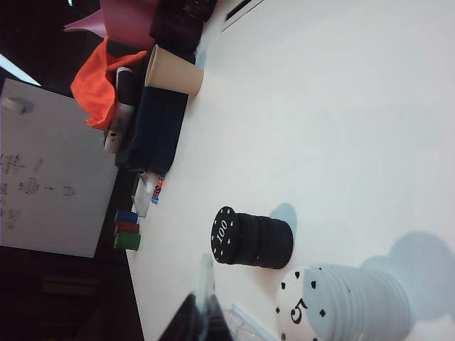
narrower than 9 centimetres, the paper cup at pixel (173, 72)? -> Yep.
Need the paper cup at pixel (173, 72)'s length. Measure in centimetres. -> Approx. 9.7 centimetres.
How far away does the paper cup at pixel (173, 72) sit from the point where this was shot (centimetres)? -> Approx. 56.6 centimetres.
